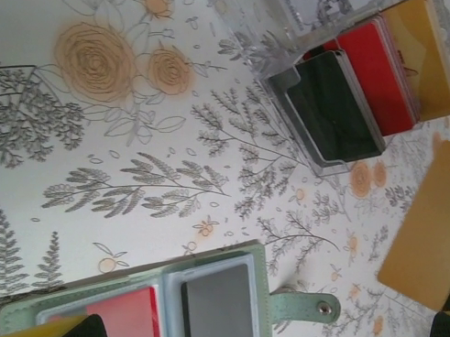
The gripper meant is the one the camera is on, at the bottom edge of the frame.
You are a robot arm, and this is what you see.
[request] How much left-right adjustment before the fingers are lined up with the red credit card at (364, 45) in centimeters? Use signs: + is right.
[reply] 6.6
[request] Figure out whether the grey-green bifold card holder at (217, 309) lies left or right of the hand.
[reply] left
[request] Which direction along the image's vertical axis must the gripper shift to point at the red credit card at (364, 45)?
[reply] up
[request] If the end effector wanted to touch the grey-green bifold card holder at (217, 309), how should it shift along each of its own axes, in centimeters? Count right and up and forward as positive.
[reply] -2.9, -8.4, 9.8
